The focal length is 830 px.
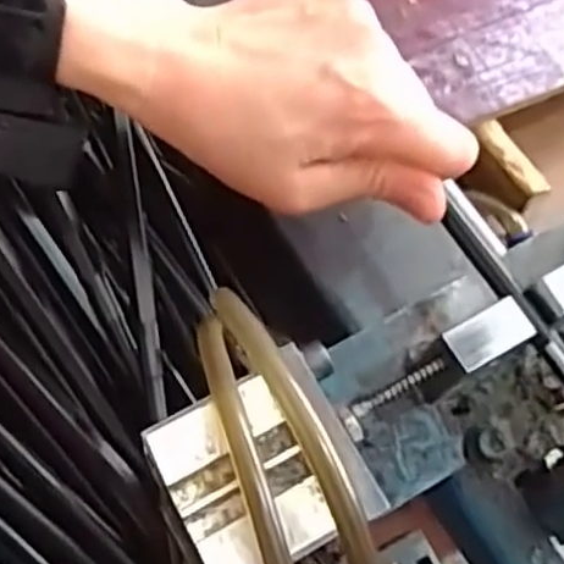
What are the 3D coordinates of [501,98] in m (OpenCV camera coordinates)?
(0.106, -0.090, 0.401)

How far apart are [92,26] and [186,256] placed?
0.14m

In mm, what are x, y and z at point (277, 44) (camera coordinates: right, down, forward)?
(-2, -84, 285)

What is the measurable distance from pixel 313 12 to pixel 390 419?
0.494ft

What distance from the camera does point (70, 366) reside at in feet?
1.15

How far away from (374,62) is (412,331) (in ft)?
0.35

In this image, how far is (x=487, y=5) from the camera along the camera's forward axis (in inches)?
16.81

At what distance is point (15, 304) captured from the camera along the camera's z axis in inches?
13.45

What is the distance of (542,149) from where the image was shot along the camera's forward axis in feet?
1.60

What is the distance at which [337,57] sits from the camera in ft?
0.92

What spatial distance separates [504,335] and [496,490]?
7.3cm

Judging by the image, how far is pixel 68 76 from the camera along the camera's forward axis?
0.899 ft

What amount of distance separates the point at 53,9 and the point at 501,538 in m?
0.25

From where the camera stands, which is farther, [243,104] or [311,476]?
[243,104]

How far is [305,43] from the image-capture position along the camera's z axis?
0.29 meters

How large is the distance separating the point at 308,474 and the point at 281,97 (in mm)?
122

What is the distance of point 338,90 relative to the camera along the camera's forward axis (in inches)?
10.89

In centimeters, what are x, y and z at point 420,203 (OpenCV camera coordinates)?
(4.9, -2.9, 29.8)

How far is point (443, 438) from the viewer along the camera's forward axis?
0.31m
